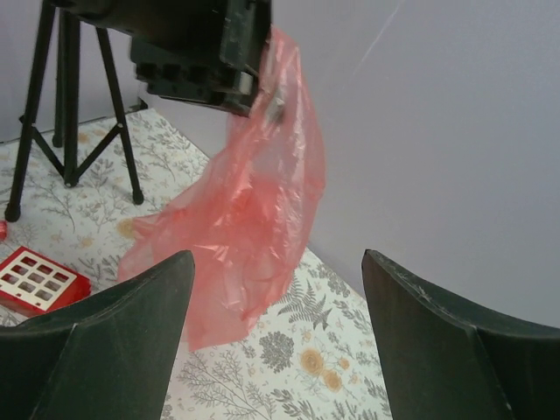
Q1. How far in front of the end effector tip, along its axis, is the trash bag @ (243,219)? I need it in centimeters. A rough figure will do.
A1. 6

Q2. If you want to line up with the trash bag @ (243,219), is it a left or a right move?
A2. left

